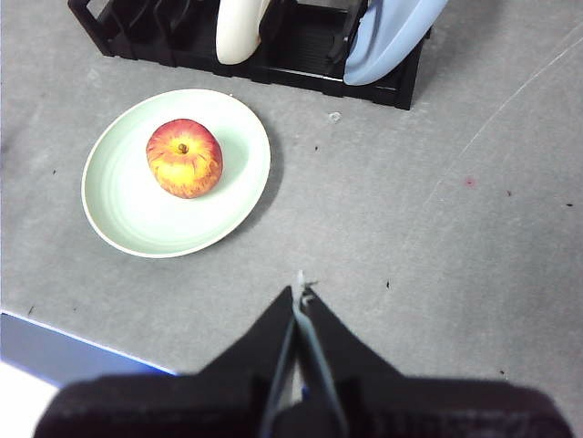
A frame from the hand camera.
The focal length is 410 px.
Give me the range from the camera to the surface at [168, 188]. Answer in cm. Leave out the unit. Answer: 39.2
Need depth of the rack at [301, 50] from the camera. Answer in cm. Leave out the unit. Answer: 49.7
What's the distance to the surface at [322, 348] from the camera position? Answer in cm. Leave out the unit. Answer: 9.0
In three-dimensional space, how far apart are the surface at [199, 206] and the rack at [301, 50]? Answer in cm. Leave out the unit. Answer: 22.7
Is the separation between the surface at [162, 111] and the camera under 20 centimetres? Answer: No.
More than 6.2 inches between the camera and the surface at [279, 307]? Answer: No.
